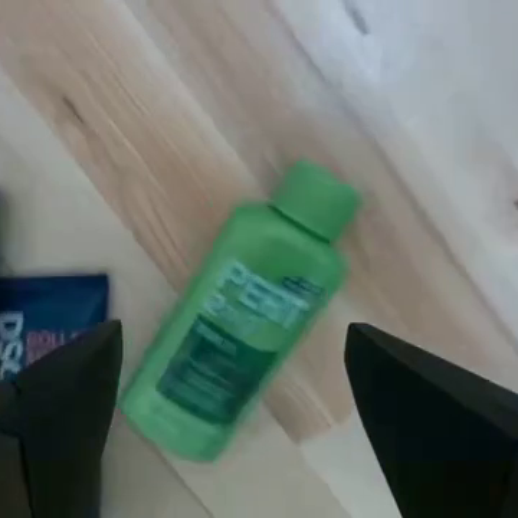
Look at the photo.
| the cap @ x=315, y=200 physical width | 2 cm |
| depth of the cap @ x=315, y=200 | 13 cm |
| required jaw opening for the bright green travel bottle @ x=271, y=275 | 3 cm |
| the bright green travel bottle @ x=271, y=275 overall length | 10 cm |
